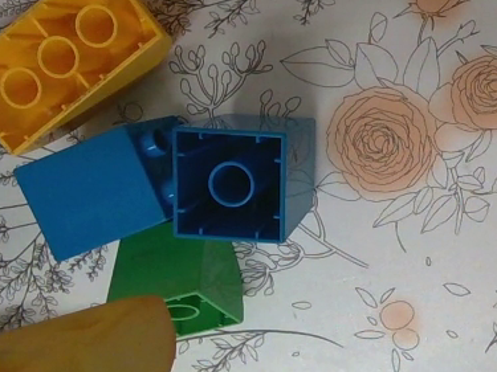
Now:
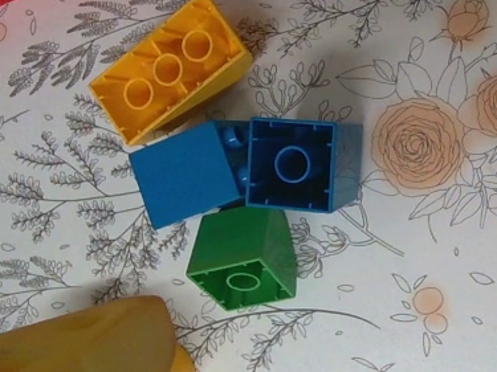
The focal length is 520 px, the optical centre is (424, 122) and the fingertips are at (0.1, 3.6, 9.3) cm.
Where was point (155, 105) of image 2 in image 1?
[46, 102]
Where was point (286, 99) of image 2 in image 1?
[220, 89]
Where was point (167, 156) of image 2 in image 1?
[69, 172]
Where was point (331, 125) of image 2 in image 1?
[279, 133]
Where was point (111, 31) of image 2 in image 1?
out of view
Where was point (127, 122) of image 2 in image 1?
[10, 125]
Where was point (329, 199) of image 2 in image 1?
[280, 226]
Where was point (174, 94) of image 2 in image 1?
[70, 87]
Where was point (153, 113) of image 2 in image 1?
[44, 111]
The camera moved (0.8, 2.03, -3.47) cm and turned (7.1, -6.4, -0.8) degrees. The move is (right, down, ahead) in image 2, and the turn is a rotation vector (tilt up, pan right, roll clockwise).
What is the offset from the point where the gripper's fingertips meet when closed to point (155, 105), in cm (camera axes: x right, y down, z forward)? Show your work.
Match in image 1: (46, 102)
Lens distortion: small
Without the rotation = (46, 102) rotated by (-7.1, 6.4, 0.8) degrees = (128, 161)
Parallax in y = 161 - 105 = 56 px
Pixels from centre = 161 - 122 = 39 px
Depth = (focal length × move down - pixels from centre × move ahead) / parallax = (520 × 2.03 - 39 × (-3.47)) / 56 = (1055.6 - (-135.33)) / 56 = 1190.93 / 56 = 21.3 cm
Right of the camera = (x - centre x) × depth / focal length = (155 - 424) × 21.3 / 520 = -11.0 cm
Down from the camera = (y - centre y) × depth / focal length = (105 - 122) × 21.3 / 520 = -0.7 cm
From the fingertips = (right, down, depth) - fingertips = (-11.0, -0.7, 21.3) - (0.1, 3.6, 9.3) = (-11.1, -4.3, 12.0) cm
If I closed now, would that point be between the fingertips? no
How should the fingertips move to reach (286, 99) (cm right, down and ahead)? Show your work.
Match in image 1: (220, 89)
Lens distortion: small
Without the rotation = (220, 89) rotated by (-7.1, 6.4, 0.8) degrees = (285, 151)
Parallax in y = 151 - 99 = 52 px
Pixels from centre = 151 - 122 = 29 px
Depth = (focal length × move down - pixels from centre × move ahead) / parallax = (520 × 2.03 - 29 × (-3.47)) / 52 = (1055.6 - (-100.63)) / 52 = 1156.23 / 52 = 22.2 cm
Right of the camera = (x - centre x) × depth / focal length = (286 - 424) × 22.2 / 520 = -5.9 cm
Down from the camera = (y - centre y) × depth / focal length = (99 - 122) × 22.2 / 520 = -1.0 cm
From the fingertips = (right, down, depth) - fingertips = (-5.9, -1.0, 22.2) - (0.1, 3.6, 9.3) = (-6.0, -4.6, 12.9) cm
If I closed now, would that point be between the fingertips? no
